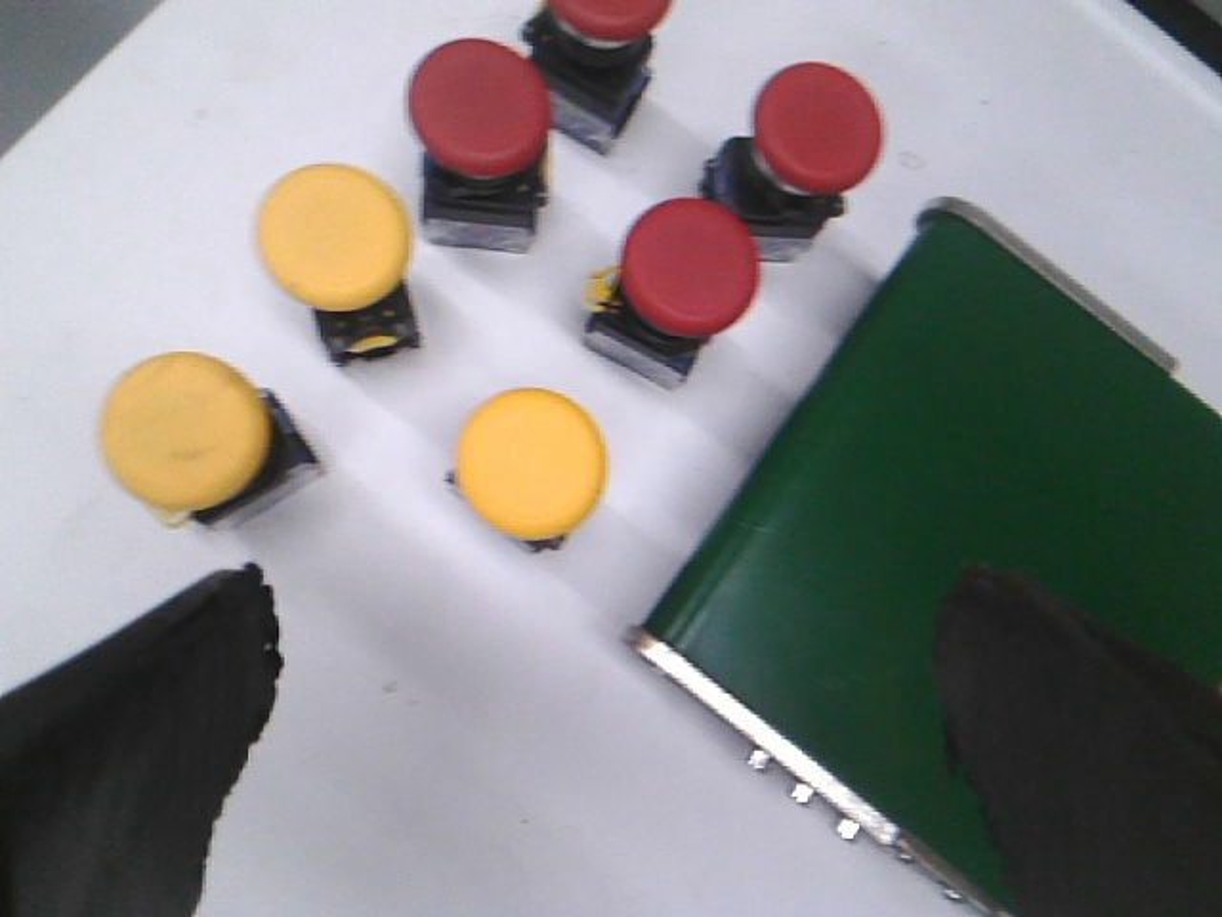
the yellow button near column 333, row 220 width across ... 3.7 centimeters
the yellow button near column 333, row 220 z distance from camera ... 23.5 centimeters
